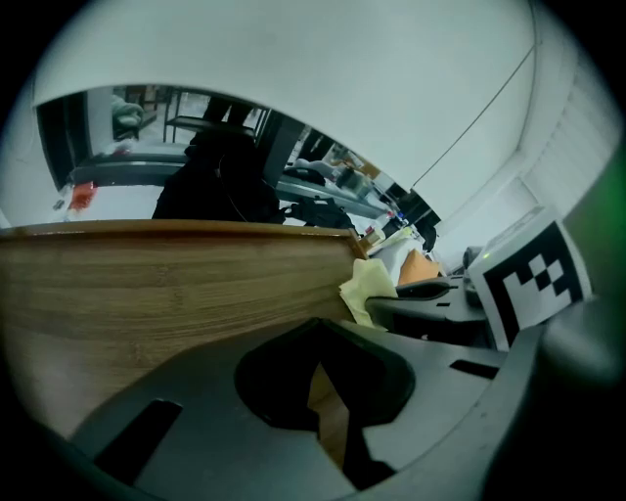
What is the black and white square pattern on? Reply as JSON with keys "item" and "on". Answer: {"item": "black and white square pattern", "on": "white block"}
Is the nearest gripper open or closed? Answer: Slightly open
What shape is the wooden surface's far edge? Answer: Nearly straight
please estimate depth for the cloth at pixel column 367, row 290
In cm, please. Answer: 16.5
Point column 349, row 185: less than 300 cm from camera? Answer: yes
